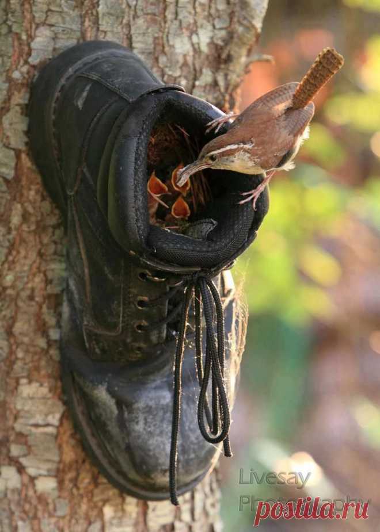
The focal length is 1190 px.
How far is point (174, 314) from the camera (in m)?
0.70
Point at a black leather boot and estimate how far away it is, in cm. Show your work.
Position in the image: (140, 272)
Endpoints: (105, 41), (174, 500)
Span in the image = sqrt((174 - 105)^2 + (500 - 41)^2) = 464 px
True span ≈ 27.6 cm
Depth = focal length * true span / span in the image = 1190 * 27.6 / 464 = 70.8 cm
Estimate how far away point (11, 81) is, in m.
0.74
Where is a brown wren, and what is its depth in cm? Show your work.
Position in the image: (266, 129)
Endpoints: (180, 186), (342, 60)
Span in the image = sqrt((342 - 180)^2 + (186 - 60)^2) = 205 px
True span ≈ 12.9 cm
Depth = focal length * true span / span in the image = 1190 * 12.9 / 205 = 74.9 cm
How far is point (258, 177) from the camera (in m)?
0.67
